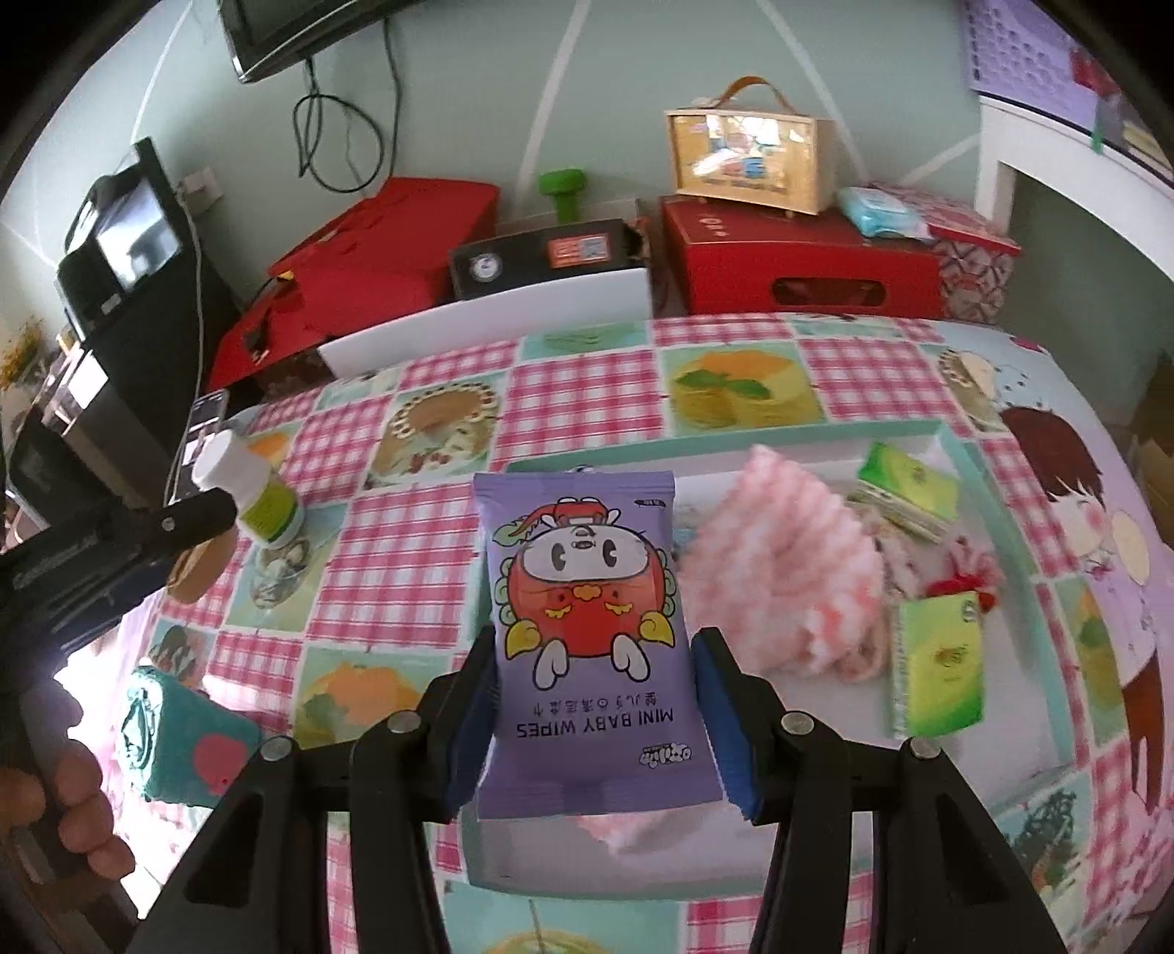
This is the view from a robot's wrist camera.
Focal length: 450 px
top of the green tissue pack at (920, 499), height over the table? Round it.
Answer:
3 centimetres
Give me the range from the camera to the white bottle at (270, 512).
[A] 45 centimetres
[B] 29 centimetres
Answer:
B
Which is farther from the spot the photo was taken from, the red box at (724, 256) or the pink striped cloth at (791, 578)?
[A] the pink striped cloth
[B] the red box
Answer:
B
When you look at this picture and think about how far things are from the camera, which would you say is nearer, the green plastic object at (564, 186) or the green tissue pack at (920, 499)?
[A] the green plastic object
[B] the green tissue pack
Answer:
B
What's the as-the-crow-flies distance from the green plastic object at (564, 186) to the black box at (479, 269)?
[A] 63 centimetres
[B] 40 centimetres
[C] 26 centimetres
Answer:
C
